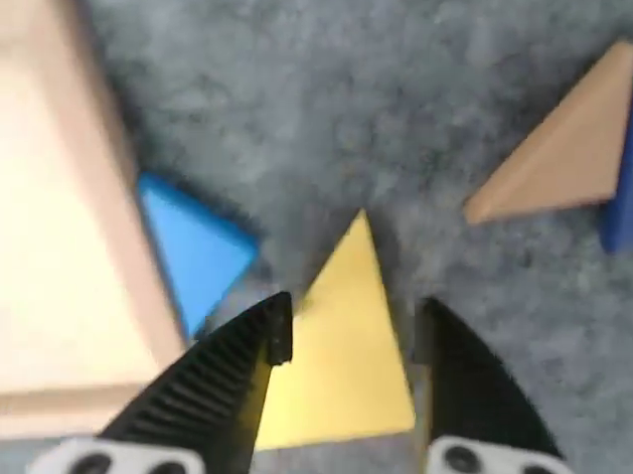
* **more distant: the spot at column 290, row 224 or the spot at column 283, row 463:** the spot at column 283, row 463
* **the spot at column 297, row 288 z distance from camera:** 0.142 meters
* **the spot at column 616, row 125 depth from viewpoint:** 0.110 meters
